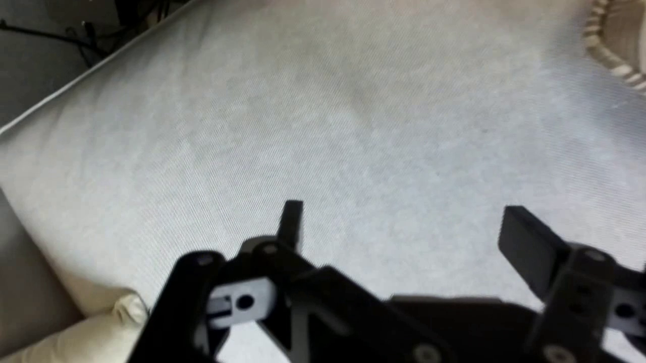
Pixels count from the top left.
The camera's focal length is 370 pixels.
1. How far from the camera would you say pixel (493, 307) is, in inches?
3.7 in
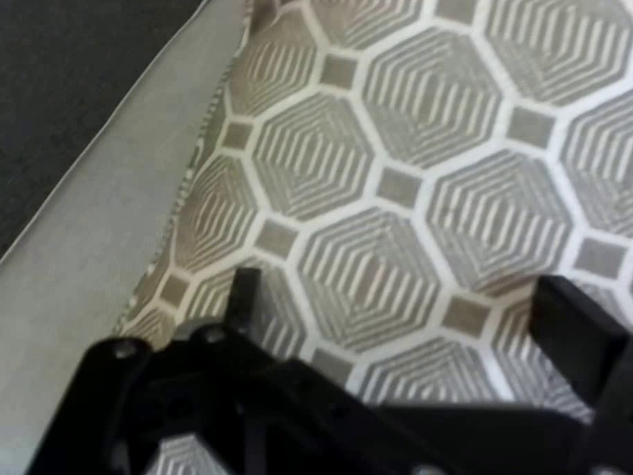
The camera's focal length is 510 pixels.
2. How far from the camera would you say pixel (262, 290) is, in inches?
6.6 in
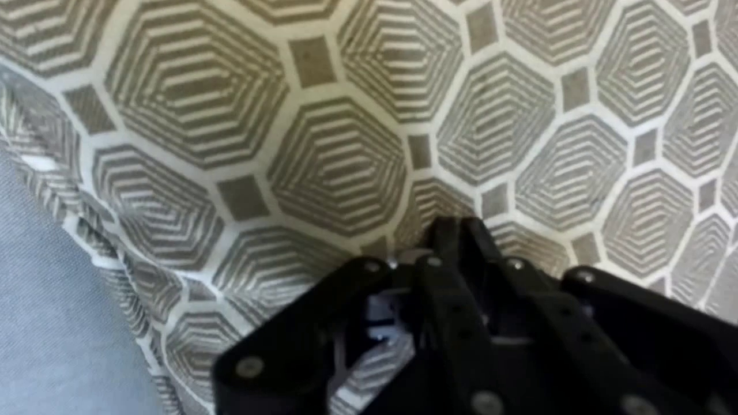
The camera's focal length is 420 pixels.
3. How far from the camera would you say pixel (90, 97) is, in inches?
4.8 in
